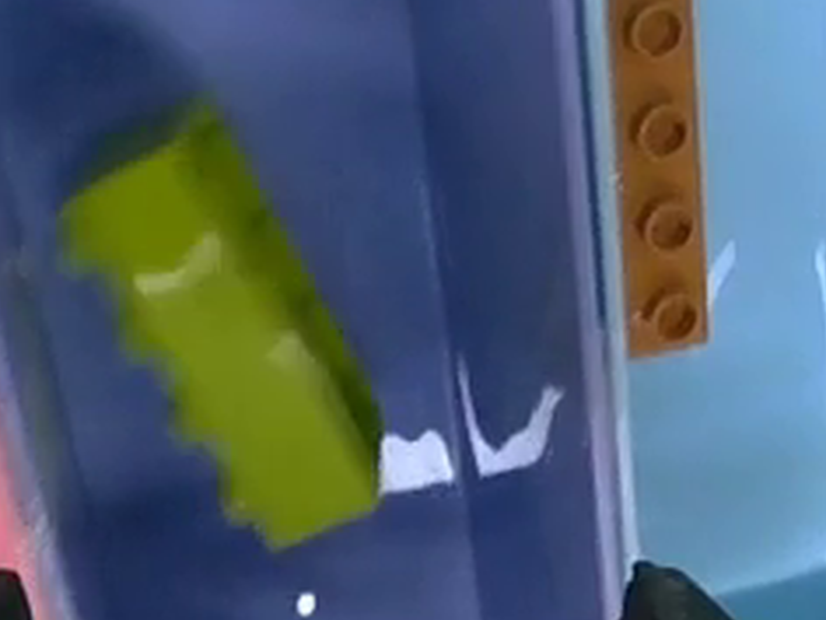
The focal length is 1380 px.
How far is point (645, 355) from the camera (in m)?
0.24
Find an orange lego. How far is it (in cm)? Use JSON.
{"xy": [659, 162], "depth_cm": 22.1}
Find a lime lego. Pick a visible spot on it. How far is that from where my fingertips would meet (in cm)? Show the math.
Where the fingertips would meet: pixel (258, 608), depth ≈ 14.9 cm
Lime lego: pixel (222, 331), depth ≈ 19.2 cm
Forward = object depth - fingertip depth = 19.2 - 14.9 = 4.3 cm
Right of the fingertips ≈ -0.7 cm
Down from the fingertips ≈ -3.4 cm
Distance = √(forward² + right² + down²) = √(4.3² + (-0.7)² + (-3.4)²) = 5.5 cm
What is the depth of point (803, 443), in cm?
26.5
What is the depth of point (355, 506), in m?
0.21
